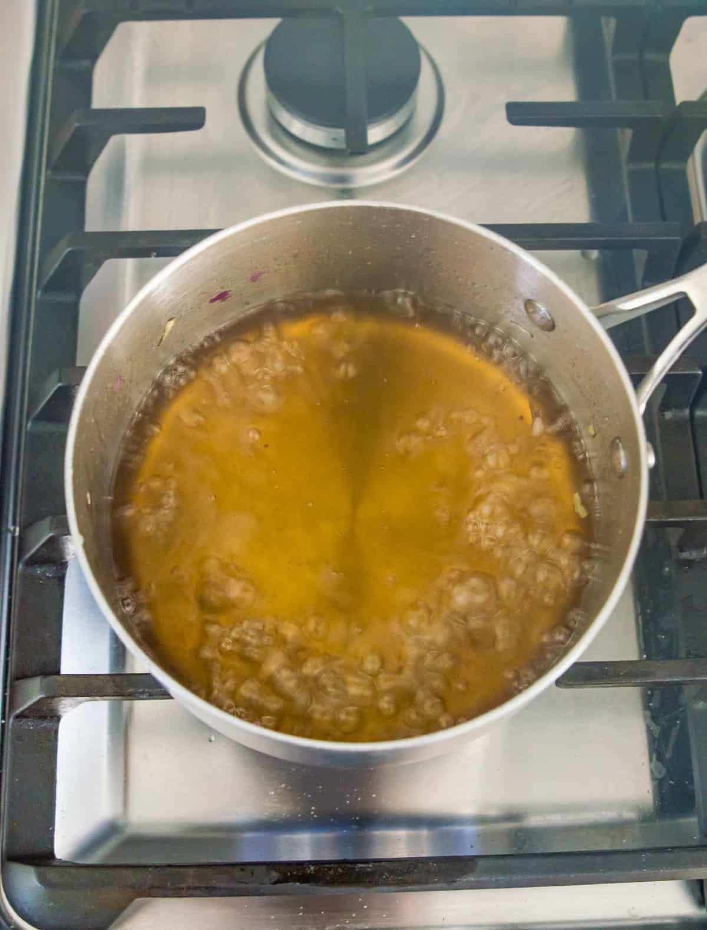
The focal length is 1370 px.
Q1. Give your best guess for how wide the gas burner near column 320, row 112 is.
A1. 3.9 inches

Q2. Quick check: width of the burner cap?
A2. 2.8 inches

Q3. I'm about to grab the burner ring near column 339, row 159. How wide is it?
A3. 3.6 inches

